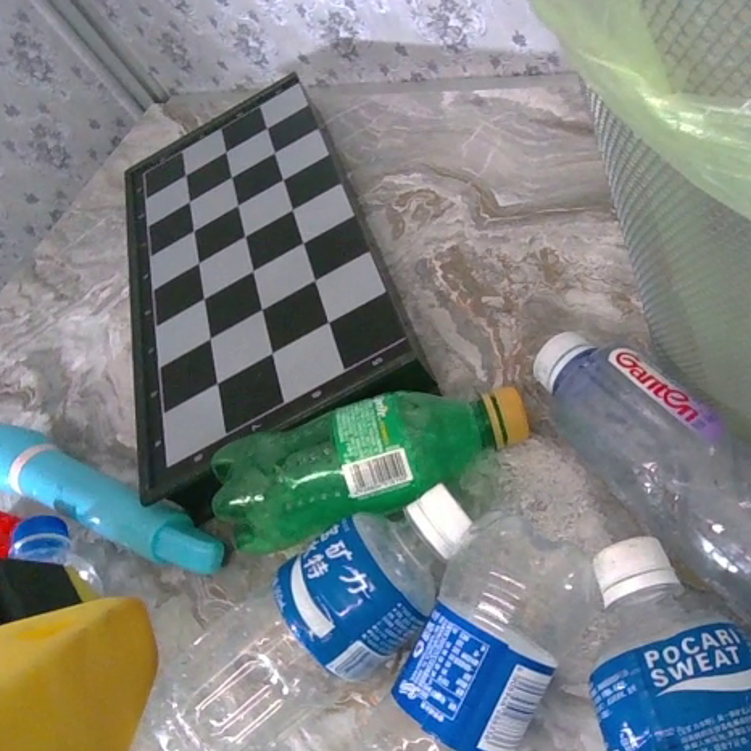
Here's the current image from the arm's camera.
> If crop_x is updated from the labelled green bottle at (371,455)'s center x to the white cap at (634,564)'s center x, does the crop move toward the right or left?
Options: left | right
right
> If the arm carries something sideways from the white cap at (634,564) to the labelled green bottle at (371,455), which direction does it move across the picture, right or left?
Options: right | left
left
